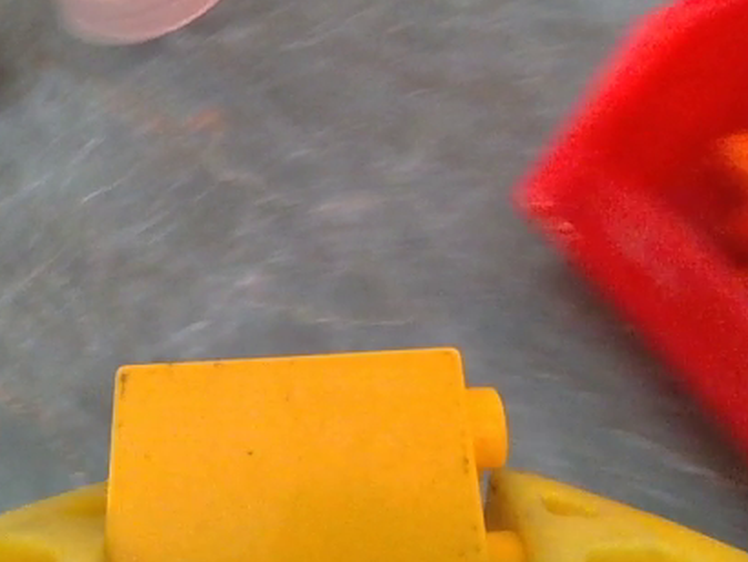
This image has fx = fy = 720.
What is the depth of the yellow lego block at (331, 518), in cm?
7.3
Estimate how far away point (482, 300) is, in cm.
23.9
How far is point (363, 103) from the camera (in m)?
0.293
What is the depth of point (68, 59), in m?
0.334
